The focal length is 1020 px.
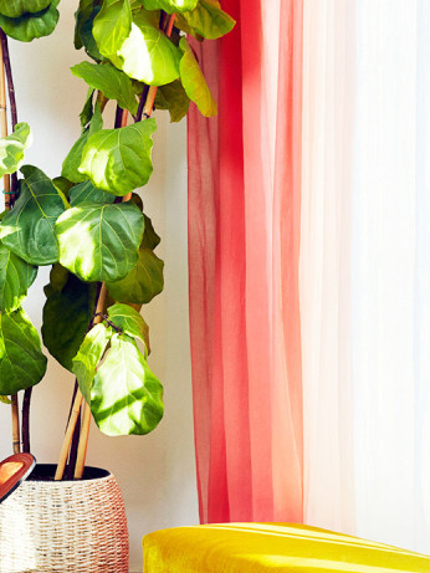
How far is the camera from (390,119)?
2.13m

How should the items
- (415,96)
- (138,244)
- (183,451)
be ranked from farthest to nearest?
(183,451) > (138,244) > (415,96)

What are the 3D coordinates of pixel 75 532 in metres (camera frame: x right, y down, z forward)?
(-0.36, 0.63, 2.58)

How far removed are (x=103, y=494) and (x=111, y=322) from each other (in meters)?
0.47

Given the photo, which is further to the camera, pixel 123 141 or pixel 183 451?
pixel 183 451

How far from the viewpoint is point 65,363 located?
9.23 feet

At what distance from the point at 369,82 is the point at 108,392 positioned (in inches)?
36.4

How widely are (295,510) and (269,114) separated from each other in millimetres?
960

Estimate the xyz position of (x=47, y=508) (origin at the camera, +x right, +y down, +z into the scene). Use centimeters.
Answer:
(-43, 57, 258)

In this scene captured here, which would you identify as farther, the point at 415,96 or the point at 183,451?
the point at 183,451

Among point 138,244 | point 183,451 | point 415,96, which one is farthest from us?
point 183,451

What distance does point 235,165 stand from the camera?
2699 mm

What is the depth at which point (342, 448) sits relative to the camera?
85.6 inches

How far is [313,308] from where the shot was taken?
2.34m

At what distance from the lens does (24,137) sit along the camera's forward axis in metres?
2.60

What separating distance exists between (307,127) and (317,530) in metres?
0.89

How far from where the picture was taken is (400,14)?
2111mm

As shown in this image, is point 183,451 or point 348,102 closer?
point 348,102

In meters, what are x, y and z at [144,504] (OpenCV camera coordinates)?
(-0.23, 0.71, 3.32)

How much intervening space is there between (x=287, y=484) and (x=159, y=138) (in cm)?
149

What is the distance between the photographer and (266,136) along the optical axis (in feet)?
8.36

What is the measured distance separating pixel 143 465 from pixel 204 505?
511 millimetres

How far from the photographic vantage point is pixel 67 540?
8.43 feet
